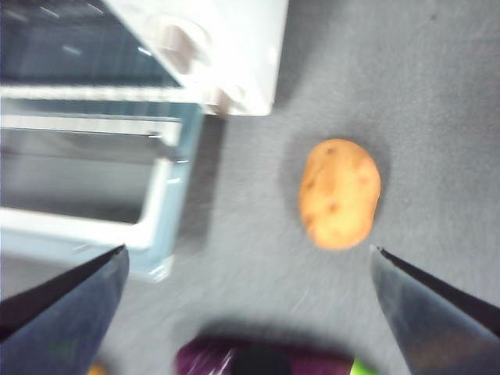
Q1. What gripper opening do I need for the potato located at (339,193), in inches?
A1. About 2.4 in

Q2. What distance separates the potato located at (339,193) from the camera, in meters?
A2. About 0.274 m

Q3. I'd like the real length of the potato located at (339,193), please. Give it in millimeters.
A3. About 91 mm

